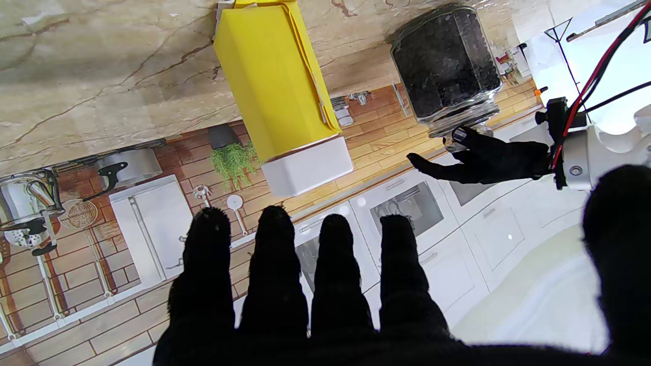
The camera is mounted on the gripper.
Prompt: Can you measure the jar at x=445, y=66 to the point at x=498, y=334? A rough figure will do.
Response: 0.80 metres

Prompt: Is the container at x=274, y=87 nearer the camera than the jar at x=445, y=66, or is it the reverse?
Response: the container

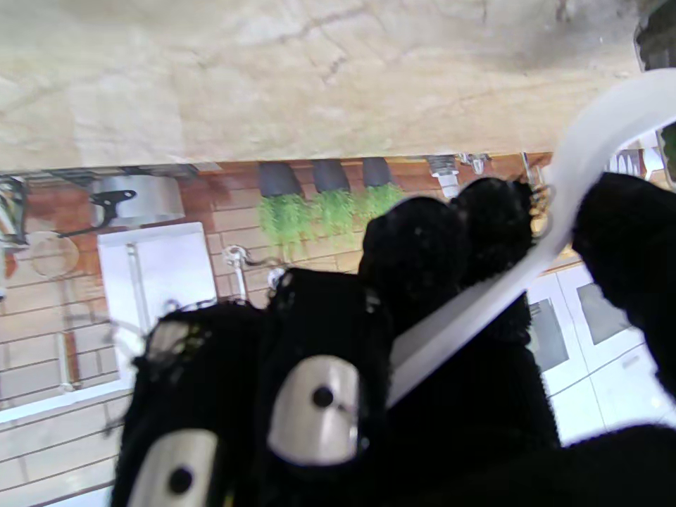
Prompt: Can you measure the point at x=434, y=60 to the point at x=391, y=55? A rough figure will do.
Response: 0.03 metres

Prompt: Is the point at x=198, y=287 nearer the camera than the point at x=403, y=172, or is it the reverse?
Response: the point at x=198, y=287

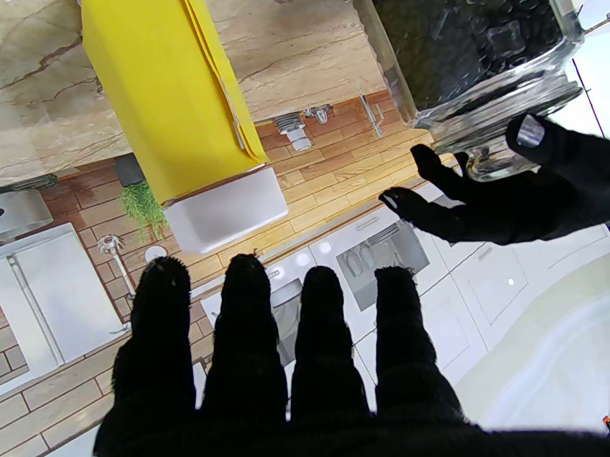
Prompt: Can you measure the point at x=569, y=419 to the white lid at x=227, y=215? A rough figure will do.
Response: 1.11 metres

Prompt: Is the point at x=532, y=254 nearer the camera than the white lid at x=227, y=215, or is it the reverse?
Response: the white lid at x=227, y=215

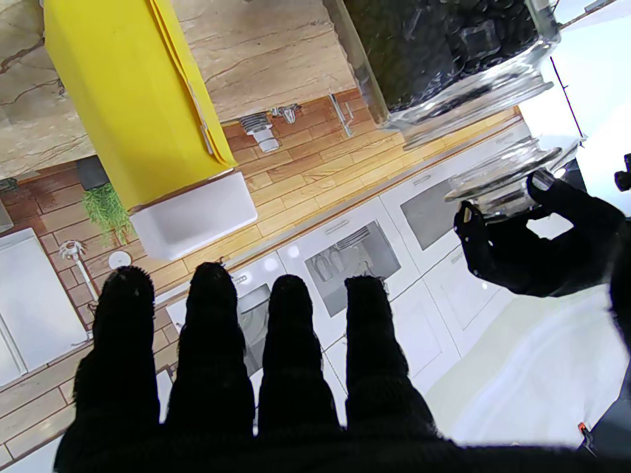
Prompt: Can you measure the point at x=420, y=366 to the point at x=81, y=142? A rough figure will do.
Response: 0.75 metres

Prompt: Is the point at x=97, y=49 nearer the camera than the point at x=72, y=405, or is it the reverse?
Response: the point at x=97, y=49

